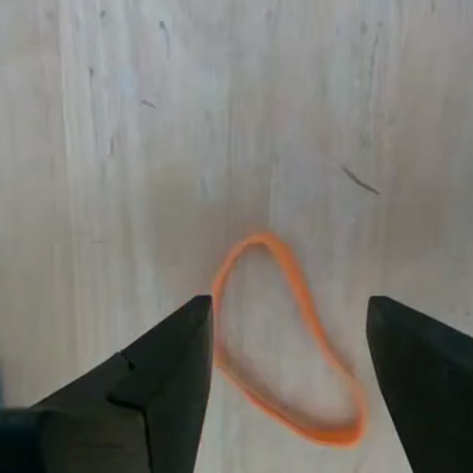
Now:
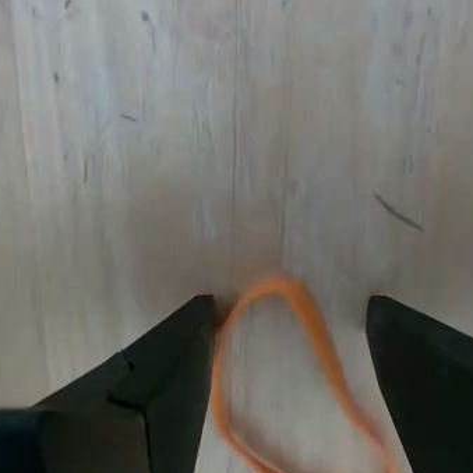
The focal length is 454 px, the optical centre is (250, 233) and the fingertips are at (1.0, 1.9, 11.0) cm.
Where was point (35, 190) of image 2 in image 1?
[71, 163]
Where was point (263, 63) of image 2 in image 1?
[252, 62]
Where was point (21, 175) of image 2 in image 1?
[61, 151]
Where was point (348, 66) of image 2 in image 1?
[318, 64]
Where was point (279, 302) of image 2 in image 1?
[267, 253]
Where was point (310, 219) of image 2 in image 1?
[290, 185]
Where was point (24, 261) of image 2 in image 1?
[59, 222]
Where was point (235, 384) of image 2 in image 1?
[230, 326]
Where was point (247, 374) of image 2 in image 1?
[240, 316]
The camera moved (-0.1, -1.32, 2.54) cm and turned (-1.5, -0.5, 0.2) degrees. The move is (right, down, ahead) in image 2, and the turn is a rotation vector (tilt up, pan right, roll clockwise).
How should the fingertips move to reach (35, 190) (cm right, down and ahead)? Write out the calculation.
Match in image 1: (71, 163)
Lens distortion: small
Corrected for the turn = (71, 163) rotated by (1.5, 0.5, -0.2) degrees = (75, 152)
Shift in x = 75 - 35 = 40 px
Pixels from centre = 75 - 250 = -175 px
Depth = (focal length * move right - pixels from centre * move ahead) / shift = (454 * (-0.1) - (-175) * 2.54) / 40 = (-45.4 - (-444.5)) / 40 = 399.1 / 40 = 10.0 cm
Right of the camera = (x - centre x) * depth / focal length = (35 - 250) * 10.0 / 454 = -4.7 cm
Down from the camera = (y - centre y) * depth / focal length = (190 - 233) * 10.0 / 454 = -0.9 cm
From the fingertips = (right, down, depth) - fingertips = (-4.7, -0.9, 10.0) - (1.0, 1.9, 11.0) = (-5.7, -2.8, -1.0) cm
Would closing now pinch that exact spot? no
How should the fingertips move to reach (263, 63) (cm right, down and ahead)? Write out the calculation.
Match in image 1: (252, 62)
Lens distortion: small
Corrected for the turn = (252, 62) rotated by (1.5, 0.5, -0.2) degrees = (255, 48)
Shift in y = 48 - 63 = -15 px
Pixels from centre = 48 - 233 = -185 px
Depth = (focal length * move down - pixels from centre * move ahead) / shift = (454 * (-1.32) - (-185) * 2.54) / (-15) = (-599.28 - (-469.9)) / (-15) = -129.38 / (-15) = 8.6 cm
Right of the camera = (x - centre x) * depth / focal length = (263 - 250) * 8.6 / 454 = 0.2 cm
Down from the camera = (y - centre y) * depth / focal length = (63 - 233) * 8.6 / 454 = -3.2 cm
From the fingertips = (right, down, depth) - fingertips = (0.2, -3.2, 8.6) - (1.0, 1.9, 11.0) = (-0.8, -5.1, -2.4) cm
Would closing now pinch that exact spot? no
